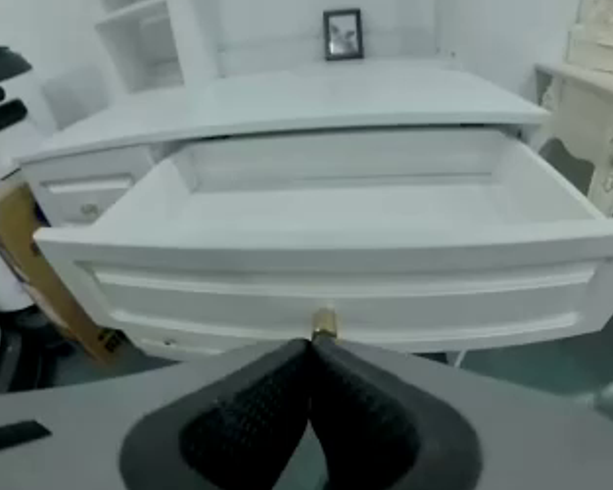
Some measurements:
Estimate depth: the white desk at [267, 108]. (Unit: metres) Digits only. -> 0.45
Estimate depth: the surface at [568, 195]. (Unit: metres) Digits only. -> 0.28
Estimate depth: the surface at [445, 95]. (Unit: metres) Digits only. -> 0.43
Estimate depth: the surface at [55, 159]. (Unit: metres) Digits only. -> 0.49
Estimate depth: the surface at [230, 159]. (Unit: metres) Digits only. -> 0.51
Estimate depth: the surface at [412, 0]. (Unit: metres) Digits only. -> 0.71
